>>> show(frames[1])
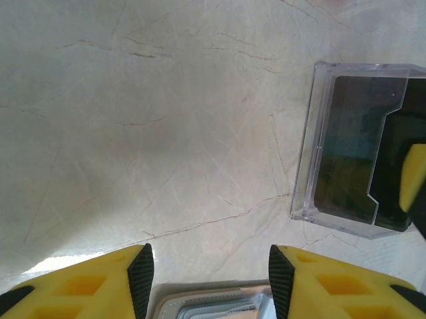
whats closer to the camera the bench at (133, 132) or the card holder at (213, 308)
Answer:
The bench.
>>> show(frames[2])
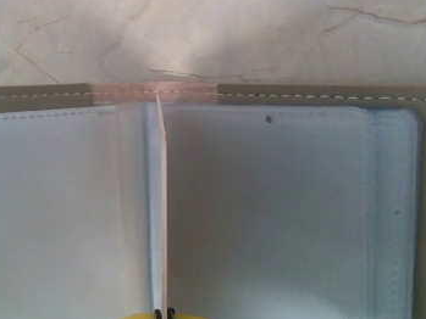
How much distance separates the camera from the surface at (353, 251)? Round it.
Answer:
11 cm.
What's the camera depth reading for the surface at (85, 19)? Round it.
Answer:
15 cm.
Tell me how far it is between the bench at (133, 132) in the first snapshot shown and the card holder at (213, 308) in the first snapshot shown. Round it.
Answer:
11 cm.
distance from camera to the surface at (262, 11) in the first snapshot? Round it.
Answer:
13 cm.
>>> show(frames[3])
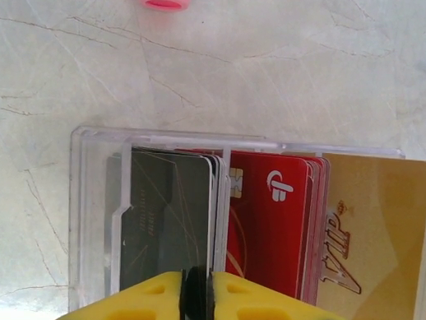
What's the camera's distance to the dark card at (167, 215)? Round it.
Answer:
10 cm.
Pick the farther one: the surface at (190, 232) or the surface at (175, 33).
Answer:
The surface at (175, 33).
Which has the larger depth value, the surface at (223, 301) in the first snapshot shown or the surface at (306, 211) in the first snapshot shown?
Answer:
The surface at (306, 211) in the first snapshot shown.
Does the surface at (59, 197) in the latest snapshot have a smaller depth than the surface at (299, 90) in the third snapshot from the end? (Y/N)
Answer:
Y.
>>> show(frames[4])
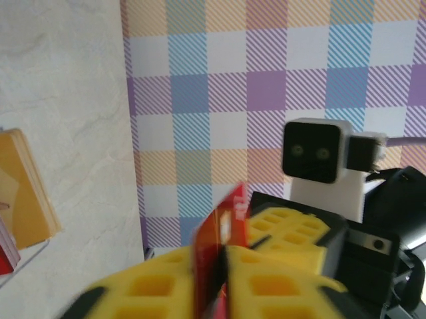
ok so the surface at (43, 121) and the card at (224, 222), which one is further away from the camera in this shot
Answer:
The surface at (43, 121).
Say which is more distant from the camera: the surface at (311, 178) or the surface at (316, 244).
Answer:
The surface at (311, 178).
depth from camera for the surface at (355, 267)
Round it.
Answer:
16 cm.
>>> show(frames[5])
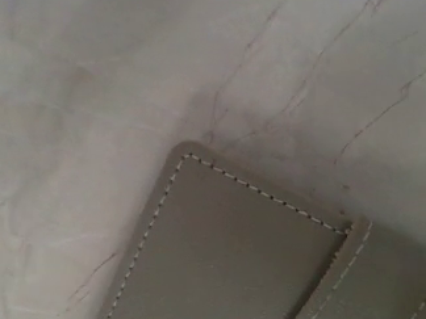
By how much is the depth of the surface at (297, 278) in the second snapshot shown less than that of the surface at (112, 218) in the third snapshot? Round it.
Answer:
2 cm.
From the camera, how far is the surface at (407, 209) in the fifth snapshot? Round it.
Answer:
12 cm.
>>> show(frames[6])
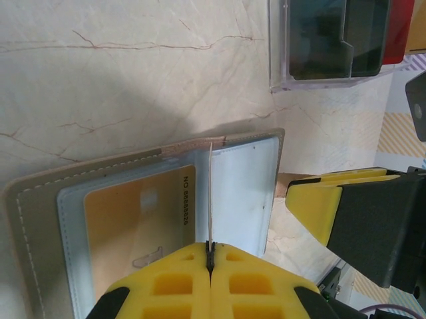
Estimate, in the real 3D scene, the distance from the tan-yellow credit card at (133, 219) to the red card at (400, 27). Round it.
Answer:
20 cm.
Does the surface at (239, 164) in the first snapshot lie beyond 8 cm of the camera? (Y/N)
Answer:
Y.
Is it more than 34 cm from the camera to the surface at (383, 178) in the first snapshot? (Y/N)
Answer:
N.
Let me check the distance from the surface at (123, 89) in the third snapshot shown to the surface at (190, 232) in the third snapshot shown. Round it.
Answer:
8 cm.
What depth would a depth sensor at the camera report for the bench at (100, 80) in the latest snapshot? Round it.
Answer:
9 cm.
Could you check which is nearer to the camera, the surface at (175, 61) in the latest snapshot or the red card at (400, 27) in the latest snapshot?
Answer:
The surface at (175, 61) in the latest snapshot.
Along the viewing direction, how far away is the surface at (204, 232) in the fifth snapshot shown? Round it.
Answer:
12 cm.
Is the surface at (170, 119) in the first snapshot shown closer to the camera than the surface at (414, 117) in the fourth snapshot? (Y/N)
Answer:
Y.
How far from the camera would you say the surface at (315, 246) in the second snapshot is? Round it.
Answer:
12 cm.
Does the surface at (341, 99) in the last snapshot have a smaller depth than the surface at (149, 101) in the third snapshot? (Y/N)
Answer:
N.
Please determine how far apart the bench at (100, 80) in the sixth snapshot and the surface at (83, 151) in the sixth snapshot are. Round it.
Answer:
3 cm.
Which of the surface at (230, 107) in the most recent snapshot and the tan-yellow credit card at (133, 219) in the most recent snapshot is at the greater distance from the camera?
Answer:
The surface at (230, 107) in the most recent snapshot.
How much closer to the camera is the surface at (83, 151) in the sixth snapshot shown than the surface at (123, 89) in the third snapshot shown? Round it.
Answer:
5 cm.
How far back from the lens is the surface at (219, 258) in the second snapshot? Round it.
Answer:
13 cm.
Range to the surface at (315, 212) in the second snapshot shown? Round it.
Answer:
12 cm.
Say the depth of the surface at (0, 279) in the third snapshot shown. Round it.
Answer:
13 cm.
